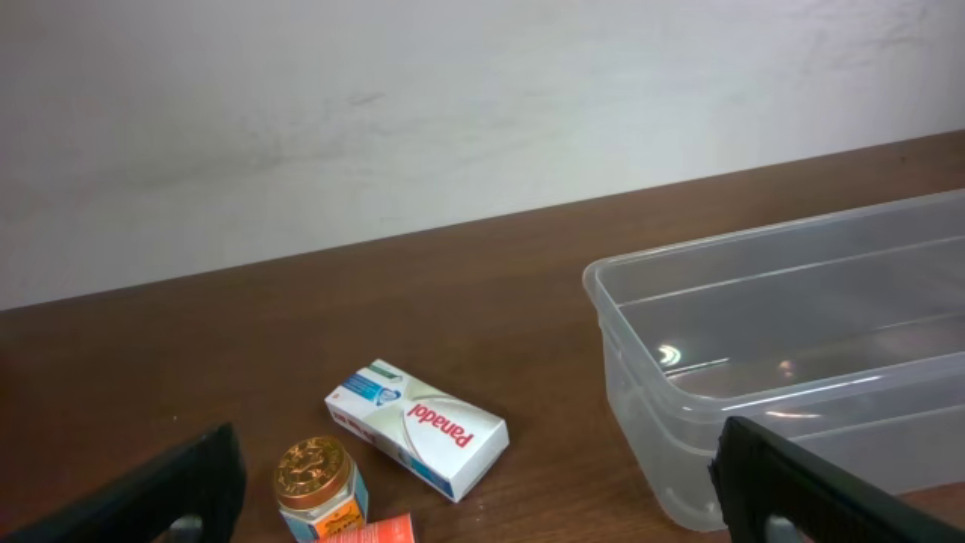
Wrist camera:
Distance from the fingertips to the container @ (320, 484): 18.1 cm.
